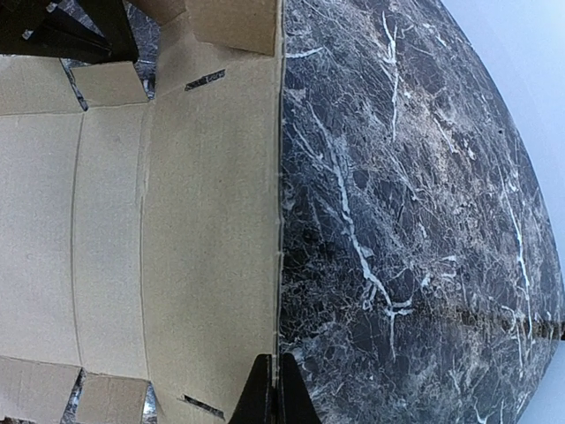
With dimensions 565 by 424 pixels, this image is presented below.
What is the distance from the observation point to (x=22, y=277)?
5.54 inches

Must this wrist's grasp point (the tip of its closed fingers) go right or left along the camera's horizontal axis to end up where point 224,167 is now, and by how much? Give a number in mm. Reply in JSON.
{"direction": "left", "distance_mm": 22}

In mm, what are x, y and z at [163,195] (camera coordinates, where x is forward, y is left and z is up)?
(151, 58, 9)

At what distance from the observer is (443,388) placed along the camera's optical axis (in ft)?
0.814

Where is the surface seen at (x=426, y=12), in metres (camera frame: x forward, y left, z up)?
(0.314, -0.208, 0.273)

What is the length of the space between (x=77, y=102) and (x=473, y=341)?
0.424m

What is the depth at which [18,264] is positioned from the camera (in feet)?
0.462

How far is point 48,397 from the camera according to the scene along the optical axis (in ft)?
0.406

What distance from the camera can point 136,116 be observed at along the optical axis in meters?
0.166

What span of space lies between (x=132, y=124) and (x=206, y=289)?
0.359 ft

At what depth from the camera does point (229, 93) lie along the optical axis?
5.21 inches

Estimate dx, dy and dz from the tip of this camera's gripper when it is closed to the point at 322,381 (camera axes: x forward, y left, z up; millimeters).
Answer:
(115, -37, -79)

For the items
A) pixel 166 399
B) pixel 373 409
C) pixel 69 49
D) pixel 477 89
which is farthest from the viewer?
pixel 477 89

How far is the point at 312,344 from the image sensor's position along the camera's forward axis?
8.24 inches

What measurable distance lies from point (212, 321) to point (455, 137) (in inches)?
12.18

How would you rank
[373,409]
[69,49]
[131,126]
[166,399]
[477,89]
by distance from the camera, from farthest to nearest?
[477,89], [373,409], [131,126], [166,399], [69,49]

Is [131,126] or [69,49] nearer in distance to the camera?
[69,49]

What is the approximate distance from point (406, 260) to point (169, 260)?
0.643 ft

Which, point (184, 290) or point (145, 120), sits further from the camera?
point (145, 120)

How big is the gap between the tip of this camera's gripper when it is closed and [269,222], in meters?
0.054

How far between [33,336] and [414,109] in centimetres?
37.2

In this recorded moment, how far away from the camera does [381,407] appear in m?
0.222

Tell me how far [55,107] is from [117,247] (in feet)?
0.331

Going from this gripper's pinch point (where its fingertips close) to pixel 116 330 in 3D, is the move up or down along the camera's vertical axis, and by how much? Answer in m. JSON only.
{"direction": "down", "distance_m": 0.018}

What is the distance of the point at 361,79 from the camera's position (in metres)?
0.254

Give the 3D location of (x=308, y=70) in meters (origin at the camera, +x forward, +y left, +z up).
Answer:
(0.237, -0.029, 0.121)

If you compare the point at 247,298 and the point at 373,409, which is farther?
the point at 373,409
